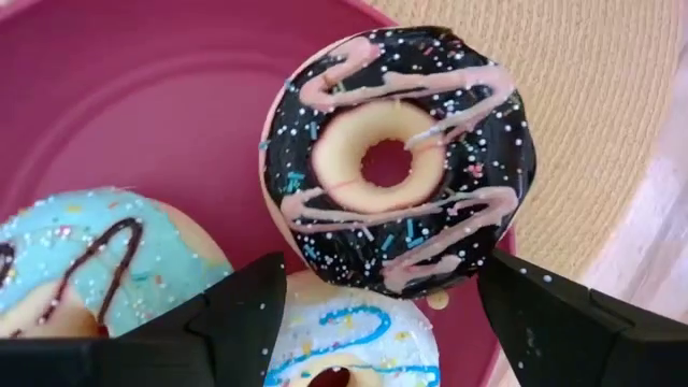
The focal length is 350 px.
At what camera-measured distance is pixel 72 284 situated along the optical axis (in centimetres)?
7.6

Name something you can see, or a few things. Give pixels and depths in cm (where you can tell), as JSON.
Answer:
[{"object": "pink plate", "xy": [141, 118], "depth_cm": 11.2}, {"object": "chocolate donut", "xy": [398, 161]}]

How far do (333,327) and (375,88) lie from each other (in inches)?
2.72

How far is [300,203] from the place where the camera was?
3.21 inches

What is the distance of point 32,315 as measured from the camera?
75 millimetres

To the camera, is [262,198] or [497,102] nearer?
[497,102]

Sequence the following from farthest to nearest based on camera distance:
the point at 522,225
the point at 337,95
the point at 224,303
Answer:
1. the point at 522,225
2. the point at 337,95
3. the point at 224,303

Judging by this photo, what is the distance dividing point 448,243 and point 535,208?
3.81 inches

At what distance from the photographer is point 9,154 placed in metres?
0.101

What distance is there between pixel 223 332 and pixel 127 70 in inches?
3.59

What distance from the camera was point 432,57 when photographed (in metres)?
0.083

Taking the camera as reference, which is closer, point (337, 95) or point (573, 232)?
point (337, 95)

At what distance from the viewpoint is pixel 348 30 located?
0.116 m

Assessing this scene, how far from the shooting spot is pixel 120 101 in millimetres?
109

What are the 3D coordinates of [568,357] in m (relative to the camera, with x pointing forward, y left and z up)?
(0.067, -0.043, -0.031)

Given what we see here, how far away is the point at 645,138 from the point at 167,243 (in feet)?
0.728

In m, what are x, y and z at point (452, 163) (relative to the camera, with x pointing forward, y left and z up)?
(0.084, -0.025, 0.008)

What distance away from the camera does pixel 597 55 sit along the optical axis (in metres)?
0.164
